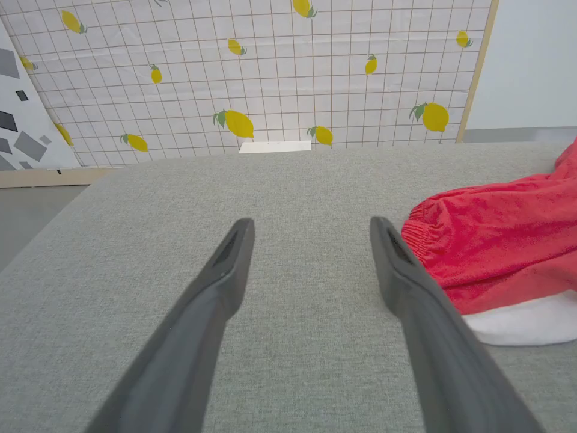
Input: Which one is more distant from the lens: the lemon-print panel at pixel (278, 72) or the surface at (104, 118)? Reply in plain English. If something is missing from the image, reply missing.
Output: the surface at (104, 118)
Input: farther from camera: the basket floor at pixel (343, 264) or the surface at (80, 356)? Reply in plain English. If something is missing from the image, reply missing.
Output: missing
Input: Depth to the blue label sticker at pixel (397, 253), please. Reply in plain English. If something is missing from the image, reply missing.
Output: missing
